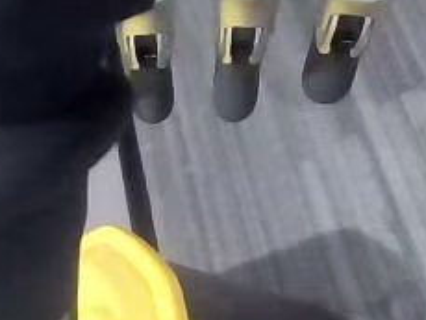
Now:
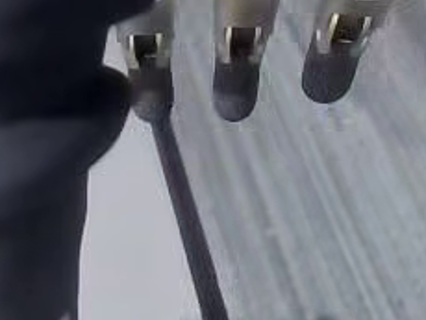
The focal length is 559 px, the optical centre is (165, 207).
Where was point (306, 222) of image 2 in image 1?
[221, 168]
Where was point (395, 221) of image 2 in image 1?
[279, 166]
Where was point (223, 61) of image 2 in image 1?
on the gripper
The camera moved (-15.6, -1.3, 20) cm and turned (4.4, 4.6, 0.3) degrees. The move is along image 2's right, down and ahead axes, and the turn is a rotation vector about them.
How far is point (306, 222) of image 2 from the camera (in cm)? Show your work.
In image 1: (221, 168)
Lens distortion: small
With the camera's turn undone = (221, 168) rotated by (-4.4, -4.6, -0.3) degrees = (176, 211)
Disparity in x = 176 - 306 = -130 px
Pixels from centre = 176 - 165 = 11 px
Depth = (focal length * move right - pixels from centre * move ahead) / disparity = (559 * (-15.6) - 11 * 20) / (-130) = (-8720.4 - 220) / (-130) = -8940.4 / (-130) = 68.8 cm
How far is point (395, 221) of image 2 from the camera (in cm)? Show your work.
In image 1: (279, 166)
Lens distortion: small
With the camera's turn undone = (279, 166) rotated by (-4.4, -4.6, -0.3) degrees = (233, 209)
Disparity in x = 233 - 395 = -162 px
Pixels from centre = 233 - 165 = 68 px
Depth = (focal length * move right - pixels from centre * move ahead) / disparity = (559 * (-15.6) - 68 * 20) / (-162) = (-8720.4 - 1360) / (-162) = -10080.4 / (-162) = 62.2 cm
